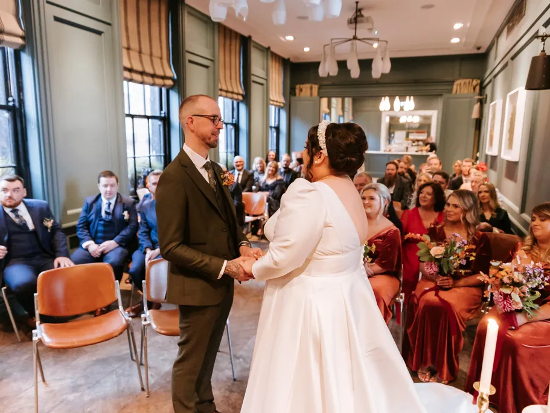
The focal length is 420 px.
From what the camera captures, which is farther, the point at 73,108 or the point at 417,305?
the point at 73,108

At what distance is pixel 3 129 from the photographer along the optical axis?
154 inches

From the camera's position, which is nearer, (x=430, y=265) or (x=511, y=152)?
(x=430, y=265)

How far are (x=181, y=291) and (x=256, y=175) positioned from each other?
5517 millimetres

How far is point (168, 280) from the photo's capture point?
2122 mm

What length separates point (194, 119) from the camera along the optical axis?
6.72ft

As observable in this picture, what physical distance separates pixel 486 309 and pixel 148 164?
473 centimetres

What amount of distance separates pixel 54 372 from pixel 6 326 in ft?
3.52

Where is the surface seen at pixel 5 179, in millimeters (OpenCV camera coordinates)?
(-2238, -226, 3507)

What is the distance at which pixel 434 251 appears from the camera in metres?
2.92

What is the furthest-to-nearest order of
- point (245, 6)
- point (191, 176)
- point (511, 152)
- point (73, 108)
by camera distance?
point (511, 152)
point (73, 108)
point (245, 6)
point (191, 176)

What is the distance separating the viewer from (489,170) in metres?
8.02

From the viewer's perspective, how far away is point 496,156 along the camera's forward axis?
22.9 ft

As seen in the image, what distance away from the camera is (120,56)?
4.85m

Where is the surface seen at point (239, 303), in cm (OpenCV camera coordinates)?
(-36, 99, 424)

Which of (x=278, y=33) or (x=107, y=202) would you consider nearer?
(x=107, y=202)

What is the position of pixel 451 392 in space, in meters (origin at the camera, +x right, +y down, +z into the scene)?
(0.95, 1.00, 2.22)

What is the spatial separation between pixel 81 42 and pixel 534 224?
4.41 m

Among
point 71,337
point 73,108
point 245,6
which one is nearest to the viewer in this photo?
point 71,337

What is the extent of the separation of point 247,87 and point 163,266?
20.3 ft

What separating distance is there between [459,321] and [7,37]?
4.28m

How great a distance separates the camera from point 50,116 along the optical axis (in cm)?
402

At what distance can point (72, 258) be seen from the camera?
399 cm
